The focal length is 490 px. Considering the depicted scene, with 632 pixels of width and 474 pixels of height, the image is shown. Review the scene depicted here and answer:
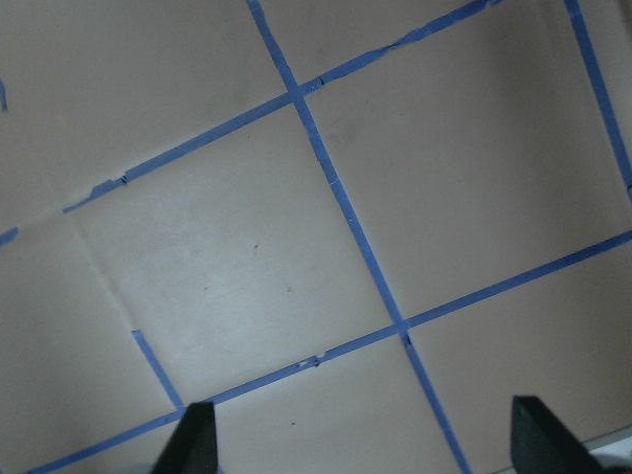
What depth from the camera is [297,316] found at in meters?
0.48

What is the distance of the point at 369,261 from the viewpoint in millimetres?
461

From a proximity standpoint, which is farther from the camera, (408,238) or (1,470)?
(1,470)

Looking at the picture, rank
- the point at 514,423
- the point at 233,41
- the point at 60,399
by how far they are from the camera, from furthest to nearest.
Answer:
the point at 60,399 → the point at 233,41 → the point at 514,423

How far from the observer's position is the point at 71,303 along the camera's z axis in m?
0.49

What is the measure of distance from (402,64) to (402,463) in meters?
0.40

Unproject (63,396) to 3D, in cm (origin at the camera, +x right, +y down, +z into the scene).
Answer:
(-26.9, 16.9, 52.2)

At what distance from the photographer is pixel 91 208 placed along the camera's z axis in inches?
18.47

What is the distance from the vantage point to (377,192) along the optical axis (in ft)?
1.46

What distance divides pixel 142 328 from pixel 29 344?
12.5 centimetres

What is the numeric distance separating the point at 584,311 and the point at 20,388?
0.58 m

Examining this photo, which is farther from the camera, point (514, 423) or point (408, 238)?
point (408, 238)

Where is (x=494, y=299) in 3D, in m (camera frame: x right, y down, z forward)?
(0.170, 0.060, 0.461)

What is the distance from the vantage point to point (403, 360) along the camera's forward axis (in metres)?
0.48

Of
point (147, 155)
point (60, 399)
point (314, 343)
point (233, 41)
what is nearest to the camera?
point (233, 41)

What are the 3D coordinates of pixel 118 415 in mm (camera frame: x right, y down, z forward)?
(-210, 191, 523)

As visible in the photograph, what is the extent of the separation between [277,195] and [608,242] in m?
0.31

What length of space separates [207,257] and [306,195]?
11.4cm

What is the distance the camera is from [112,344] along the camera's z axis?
1.650ft

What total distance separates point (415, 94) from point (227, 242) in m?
0.22

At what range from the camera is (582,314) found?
45.8 cm

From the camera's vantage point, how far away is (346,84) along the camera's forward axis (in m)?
0.42

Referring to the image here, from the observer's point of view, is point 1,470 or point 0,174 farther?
point 1,470
